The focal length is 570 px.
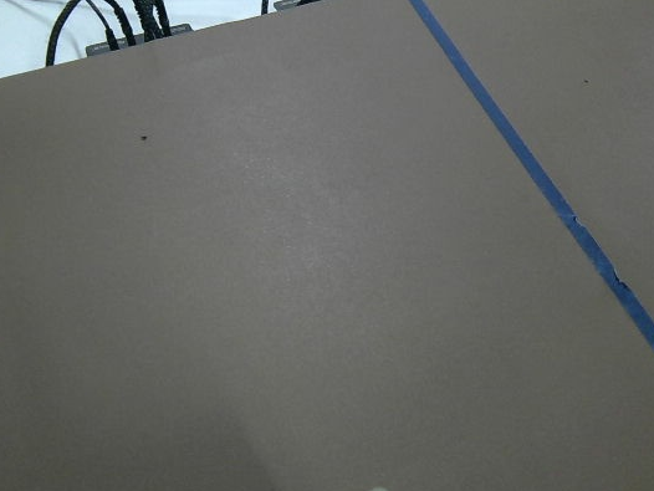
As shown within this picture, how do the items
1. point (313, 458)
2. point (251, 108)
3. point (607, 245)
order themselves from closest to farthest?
point (313, 458), point (607, 245), point (251, 108)

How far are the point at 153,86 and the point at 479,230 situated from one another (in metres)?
0.223

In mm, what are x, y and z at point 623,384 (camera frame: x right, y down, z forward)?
(150, 70, 292)

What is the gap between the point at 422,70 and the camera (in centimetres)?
39.0

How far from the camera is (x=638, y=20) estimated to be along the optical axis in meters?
0.429

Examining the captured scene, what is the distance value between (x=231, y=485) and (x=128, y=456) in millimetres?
48

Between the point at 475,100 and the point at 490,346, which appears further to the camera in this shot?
the point at 475,100

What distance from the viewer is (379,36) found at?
0.403m

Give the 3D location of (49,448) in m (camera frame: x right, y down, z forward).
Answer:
(-0.124, 0.091, 0.258)

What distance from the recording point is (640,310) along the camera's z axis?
313 mm

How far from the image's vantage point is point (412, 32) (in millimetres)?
407

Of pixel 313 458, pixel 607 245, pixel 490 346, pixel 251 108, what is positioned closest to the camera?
pixel 313 458

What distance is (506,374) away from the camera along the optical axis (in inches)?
11.43

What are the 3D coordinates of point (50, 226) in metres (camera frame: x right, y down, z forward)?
(-0.151, -0.010, 0.313)

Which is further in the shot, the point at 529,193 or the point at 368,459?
the point at 529,193

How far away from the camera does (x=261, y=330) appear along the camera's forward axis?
0.954 feet

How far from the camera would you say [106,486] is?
25.2 centimetres

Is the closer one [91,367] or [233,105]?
[91,367]

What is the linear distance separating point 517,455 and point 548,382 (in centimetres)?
4.1

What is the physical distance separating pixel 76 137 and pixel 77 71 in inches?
2.15

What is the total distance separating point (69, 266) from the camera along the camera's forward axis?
302 mm

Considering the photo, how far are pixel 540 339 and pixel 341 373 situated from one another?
10.6 cm

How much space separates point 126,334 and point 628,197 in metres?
0.299
